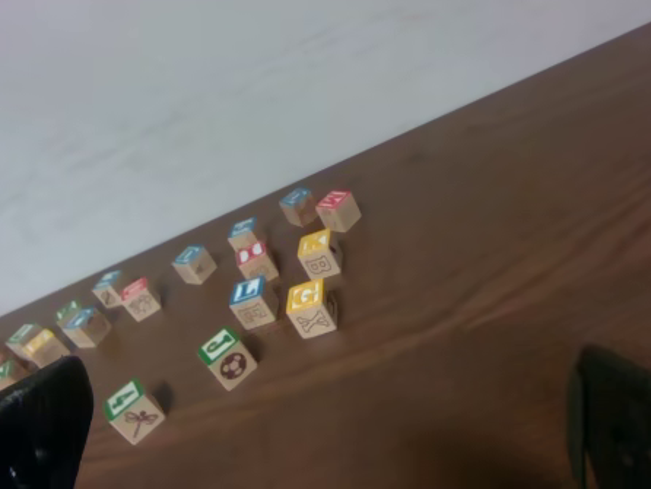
the cube @ column 133, row 410 camera range: 14 inches.
